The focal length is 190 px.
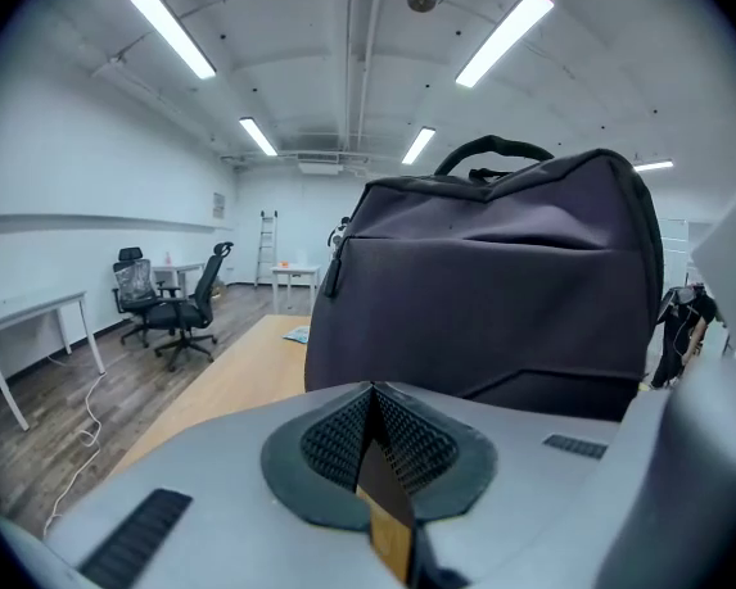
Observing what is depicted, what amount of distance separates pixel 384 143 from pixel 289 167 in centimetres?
231.1

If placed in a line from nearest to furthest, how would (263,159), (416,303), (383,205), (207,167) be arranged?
(416,303)
(383,205)
(207,167)
(263,159)

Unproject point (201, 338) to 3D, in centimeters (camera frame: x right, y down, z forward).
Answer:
(-178.7, 47.9, 169.8)

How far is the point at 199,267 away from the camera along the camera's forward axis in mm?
2889

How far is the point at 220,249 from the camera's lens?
5.410 ft

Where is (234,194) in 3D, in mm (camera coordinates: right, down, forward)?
(-3296, -2442, 3915)

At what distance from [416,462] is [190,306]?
234.1 cm

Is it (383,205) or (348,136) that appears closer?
(383,205)

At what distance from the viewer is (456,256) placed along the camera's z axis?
106 mm

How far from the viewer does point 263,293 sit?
13.143ft

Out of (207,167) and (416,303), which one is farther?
(207,167)

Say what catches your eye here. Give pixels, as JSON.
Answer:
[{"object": "top handle", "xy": [492, 152]}]

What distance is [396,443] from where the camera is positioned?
8.7 centimetres

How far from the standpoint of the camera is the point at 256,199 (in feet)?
13.372

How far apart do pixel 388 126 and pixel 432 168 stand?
1.550 meters

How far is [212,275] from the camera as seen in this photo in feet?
5.023

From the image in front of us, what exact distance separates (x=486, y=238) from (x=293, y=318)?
29.96 inches

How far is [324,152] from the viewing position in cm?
331.5
